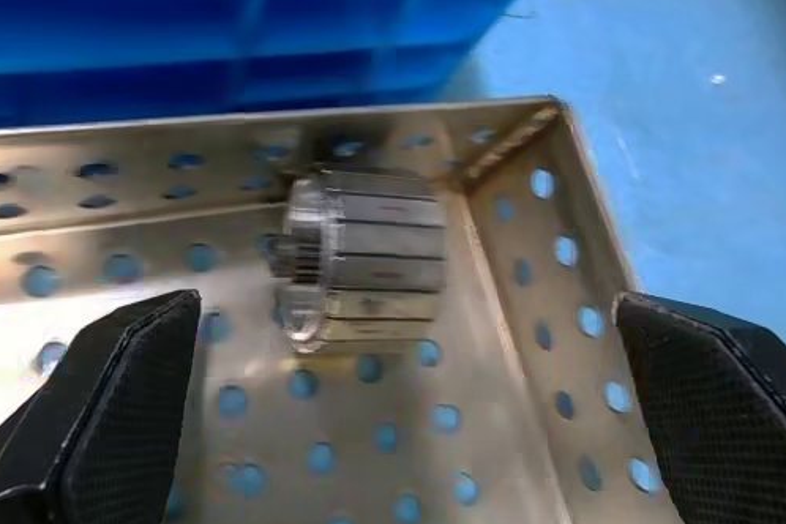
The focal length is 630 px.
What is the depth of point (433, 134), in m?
0.12
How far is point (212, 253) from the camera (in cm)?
12.4
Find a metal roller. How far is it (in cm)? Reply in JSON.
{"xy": [357, 259], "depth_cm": 10.2}
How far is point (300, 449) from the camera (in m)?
0.12
